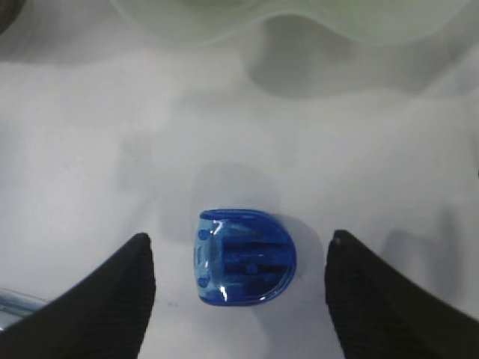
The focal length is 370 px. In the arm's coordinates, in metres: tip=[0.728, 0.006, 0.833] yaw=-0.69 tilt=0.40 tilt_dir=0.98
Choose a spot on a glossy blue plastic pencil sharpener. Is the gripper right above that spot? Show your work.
Glossy blue plastic pencil sharpener: at (245, 252)
Spot straight below the gripper: (239, 226)
Error right in the image ≈ 0.002 m
Error up in the image ≈ -0.010 m
Image right, in the arm's axes = (cos(yaw), sin(yaw)) = (cos(-0.69), sin(-0.69)) = (0.771, -0.637)
Image up, in the arm's axes = (-sin(yaw), cos(yaw)) = (0.637, 0.771)
Move = error right * image right + error up * image up = 0.002 * (0.771, -0.637) + (-0.010) * (0.637, 0.771) = (-0.005, -0.009) m
Target = tip + move = (0.728, 0.006) + (-0.005, -0.009) = (0.723, -0.003) m
Distance to move = sqrt((-0.005)^2 + (-0.009)^2) = 0.010 m
Lined up (within 0.02 m)? 0.010 < 0.02, so yes
